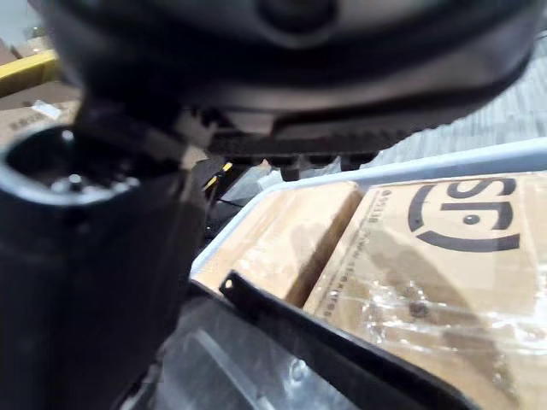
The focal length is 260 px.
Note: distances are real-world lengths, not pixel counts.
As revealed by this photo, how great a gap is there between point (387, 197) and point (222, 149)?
229 mm

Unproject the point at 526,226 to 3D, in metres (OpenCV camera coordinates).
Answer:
(0.164, 0.009, 0.169)

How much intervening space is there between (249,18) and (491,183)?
24.5cm

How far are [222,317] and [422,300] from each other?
0.133m

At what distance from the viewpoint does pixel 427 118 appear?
2.40 inches

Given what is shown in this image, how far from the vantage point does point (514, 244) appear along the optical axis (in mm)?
165

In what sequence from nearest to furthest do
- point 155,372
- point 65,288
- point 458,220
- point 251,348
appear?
point 65,288, point 155,372, point 251,348, point 458,220

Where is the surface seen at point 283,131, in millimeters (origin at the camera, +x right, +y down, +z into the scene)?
(1, -19, 60)

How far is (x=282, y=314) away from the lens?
0.137m

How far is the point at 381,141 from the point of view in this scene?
6.9 centimetres

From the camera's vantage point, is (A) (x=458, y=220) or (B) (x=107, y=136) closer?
(B) (x=107, y=136)

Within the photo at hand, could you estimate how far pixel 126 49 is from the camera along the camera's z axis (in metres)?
0.042

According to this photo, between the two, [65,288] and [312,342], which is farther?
[312,342]

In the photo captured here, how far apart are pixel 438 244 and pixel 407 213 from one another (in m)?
0.044

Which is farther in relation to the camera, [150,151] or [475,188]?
[475,188]

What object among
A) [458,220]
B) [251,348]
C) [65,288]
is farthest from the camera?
[458,220]

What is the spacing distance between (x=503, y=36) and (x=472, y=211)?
0.190 metres

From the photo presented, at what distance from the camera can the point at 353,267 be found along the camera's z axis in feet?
0.707

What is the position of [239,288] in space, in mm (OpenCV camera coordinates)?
(-26, 51, 172)

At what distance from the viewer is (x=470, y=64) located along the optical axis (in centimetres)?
4.9

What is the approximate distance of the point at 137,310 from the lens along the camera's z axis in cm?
5.4

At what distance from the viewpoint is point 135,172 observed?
1.93 inches

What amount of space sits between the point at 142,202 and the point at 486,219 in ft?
0.738
